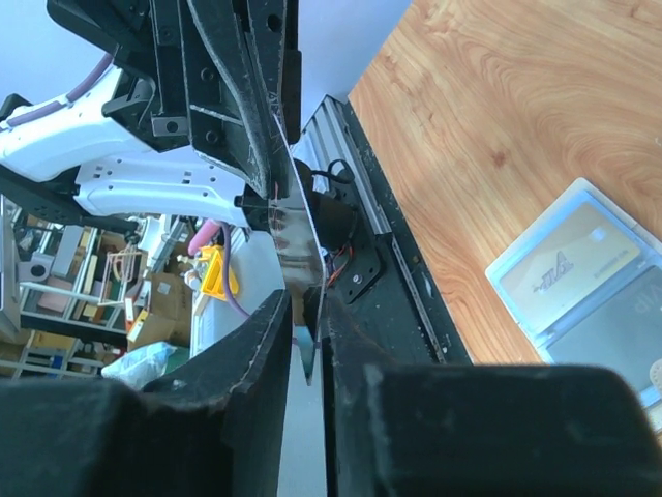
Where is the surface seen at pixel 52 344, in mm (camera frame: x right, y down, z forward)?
(-2846, 976, 4446)

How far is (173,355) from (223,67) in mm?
3038

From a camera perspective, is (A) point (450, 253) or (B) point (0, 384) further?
(A) point (450, 253)

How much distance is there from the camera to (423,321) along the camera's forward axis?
0.429 meters

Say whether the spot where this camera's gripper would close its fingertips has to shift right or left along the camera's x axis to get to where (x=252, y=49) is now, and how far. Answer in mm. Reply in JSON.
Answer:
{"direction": "left", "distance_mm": 25}

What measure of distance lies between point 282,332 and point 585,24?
0.394m

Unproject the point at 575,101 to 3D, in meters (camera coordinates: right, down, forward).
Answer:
(0.195, -0.117, 0.354)

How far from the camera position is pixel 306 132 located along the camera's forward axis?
79.6 centimetres

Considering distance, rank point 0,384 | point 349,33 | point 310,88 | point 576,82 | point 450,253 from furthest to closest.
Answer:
point 310,88
point 349,33
point 450,253
point 576,82
point 0,384

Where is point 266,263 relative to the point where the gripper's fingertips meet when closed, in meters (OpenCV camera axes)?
(-0.103, 0.009, 0.617)

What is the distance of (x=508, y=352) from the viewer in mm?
338

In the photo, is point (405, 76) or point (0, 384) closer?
point (0, 384)

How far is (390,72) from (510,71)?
0.224 metres

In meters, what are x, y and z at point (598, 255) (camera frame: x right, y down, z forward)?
(0.177, 0.004, 0.296)

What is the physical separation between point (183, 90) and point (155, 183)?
279mm

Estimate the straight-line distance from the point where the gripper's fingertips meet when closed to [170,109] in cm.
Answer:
14.1

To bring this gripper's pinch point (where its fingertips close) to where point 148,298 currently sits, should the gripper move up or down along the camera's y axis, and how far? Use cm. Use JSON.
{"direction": "down", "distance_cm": 34.9}

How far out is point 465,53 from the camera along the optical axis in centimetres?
49.0

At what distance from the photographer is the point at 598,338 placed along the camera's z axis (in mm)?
280

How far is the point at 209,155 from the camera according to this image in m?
0.218

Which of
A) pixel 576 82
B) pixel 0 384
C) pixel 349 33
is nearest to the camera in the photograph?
pixel 0 384

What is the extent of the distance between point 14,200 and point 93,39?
284 mm

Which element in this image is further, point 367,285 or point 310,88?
point 310,88

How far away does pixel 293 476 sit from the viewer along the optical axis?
1.654ft

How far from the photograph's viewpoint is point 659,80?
30.5 centimetres

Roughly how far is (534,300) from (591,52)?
0.681ft

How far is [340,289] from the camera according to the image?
0.539 metres
